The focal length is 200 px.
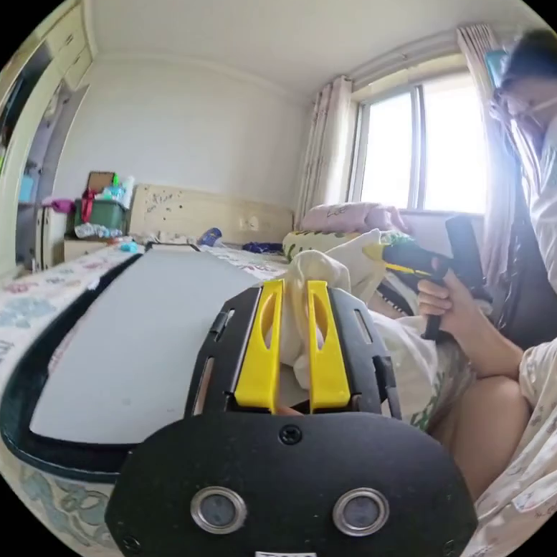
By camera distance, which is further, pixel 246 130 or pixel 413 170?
pixel 246 130

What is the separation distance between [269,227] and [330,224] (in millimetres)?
2388

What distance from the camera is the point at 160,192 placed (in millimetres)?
3502

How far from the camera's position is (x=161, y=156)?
3317 mm

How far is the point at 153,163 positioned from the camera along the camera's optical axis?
329.3cm

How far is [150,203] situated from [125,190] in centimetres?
60.3

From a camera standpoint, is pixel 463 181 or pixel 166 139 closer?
pixel 463 181

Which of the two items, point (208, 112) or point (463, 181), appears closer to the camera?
point (463, 181)

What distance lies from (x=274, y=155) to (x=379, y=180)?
2535 mm

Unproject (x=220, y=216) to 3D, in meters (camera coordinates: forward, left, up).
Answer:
(4.157, 1.267, 1.319)

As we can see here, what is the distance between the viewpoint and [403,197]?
9.101 feet

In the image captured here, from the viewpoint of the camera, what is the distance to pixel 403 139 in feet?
8.622

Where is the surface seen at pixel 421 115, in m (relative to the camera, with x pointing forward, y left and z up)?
(2.187, -2.377, 2.806)

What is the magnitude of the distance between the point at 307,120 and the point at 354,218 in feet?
13.241

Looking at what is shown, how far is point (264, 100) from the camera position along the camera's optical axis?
3.727 meters

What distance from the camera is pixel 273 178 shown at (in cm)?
447.6

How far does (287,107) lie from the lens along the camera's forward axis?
156.91 inches

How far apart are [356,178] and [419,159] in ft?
4.516

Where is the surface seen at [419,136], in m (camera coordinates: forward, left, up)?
(2.334, -2.304, 2.394)

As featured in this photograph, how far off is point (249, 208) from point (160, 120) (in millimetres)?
2859

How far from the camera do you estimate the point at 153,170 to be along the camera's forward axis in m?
3.333
